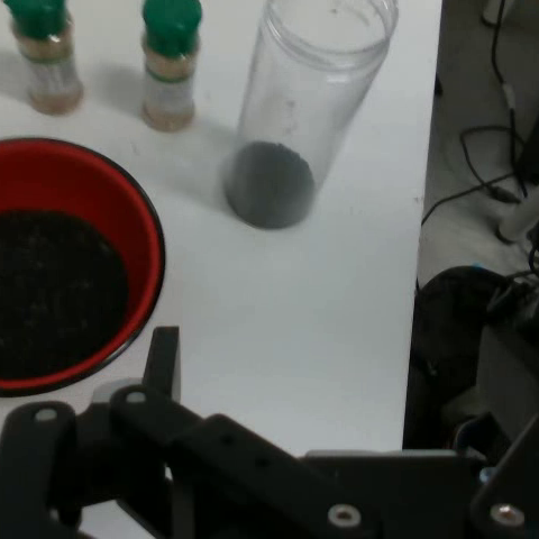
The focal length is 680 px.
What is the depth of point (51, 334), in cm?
37.8
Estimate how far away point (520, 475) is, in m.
0.104
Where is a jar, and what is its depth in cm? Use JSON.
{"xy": [298, 111], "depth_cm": 34.3}
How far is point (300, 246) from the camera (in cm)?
46.2
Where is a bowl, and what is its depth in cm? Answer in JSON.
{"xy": [17, 263], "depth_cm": 39.3}
